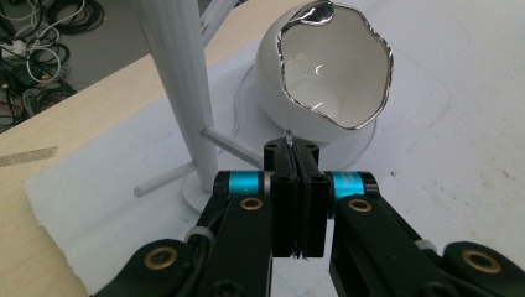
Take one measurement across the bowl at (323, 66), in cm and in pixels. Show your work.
Physical size ≈ 13.4 cm
Edges: (256, 54), (388, 89)
Size in the image = √((388 - 256)² + (89 - 54)²) = 137 px
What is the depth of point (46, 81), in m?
1.04
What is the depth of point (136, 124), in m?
0.30
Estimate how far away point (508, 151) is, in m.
0.34
